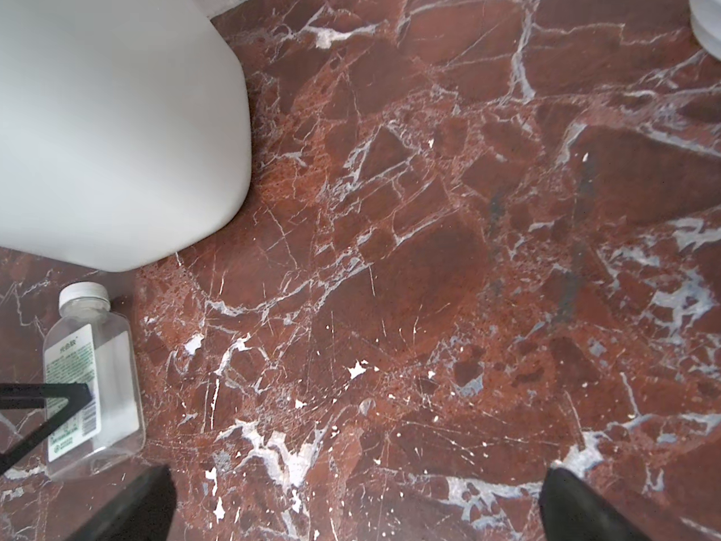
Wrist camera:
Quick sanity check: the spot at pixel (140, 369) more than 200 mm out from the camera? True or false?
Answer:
true
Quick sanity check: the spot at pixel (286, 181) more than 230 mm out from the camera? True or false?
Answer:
true
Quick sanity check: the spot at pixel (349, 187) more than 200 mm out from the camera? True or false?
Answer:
true
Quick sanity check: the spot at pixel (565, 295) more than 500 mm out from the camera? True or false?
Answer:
false
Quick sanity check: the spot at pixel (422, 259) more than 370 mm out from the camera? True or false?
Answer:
false
